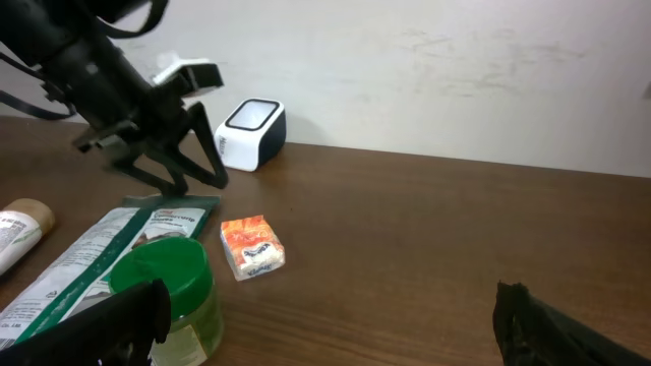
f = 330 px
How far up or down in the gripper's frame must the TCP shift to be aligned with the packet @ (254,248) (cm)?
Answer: down by 13.1cm
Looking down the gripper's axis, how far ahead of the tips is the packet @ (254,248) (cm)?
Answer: 20.7cm
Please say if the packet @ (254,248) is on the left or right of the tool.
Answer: left
